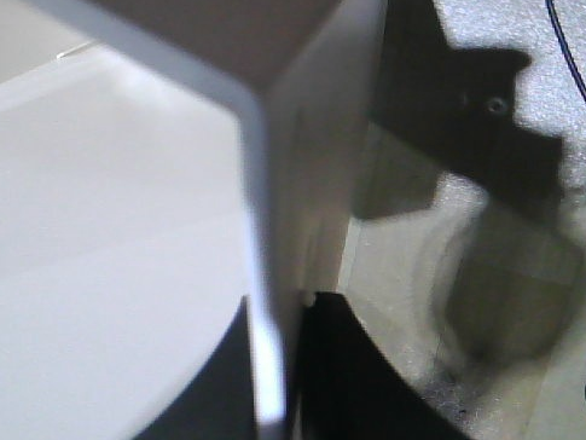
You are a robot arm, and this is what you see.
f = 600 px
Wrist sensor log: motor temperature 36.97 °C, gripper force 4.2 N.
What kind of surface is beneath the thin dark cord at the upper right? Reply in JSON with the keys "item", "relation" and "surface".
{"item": "thin dark cord", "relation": "on", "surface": "speckled grey surface"}
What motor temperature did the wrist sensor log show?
The motor temperature was 36.97 °C.
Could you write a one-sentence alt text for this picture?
A blurry close-up of a pale panel-like edge running down the frame, with a large white area on the left and dark shapes over a speckled grey surface on the right.
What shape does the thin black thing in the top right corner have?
It is a long, thin, gently curving line, like a cord.
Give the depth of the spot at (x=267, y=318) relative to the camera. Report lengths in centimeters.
approximately 9.8 centimetres
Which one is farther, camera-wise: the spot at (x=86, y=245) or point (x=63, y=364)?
the spot at (x=86, y=245)
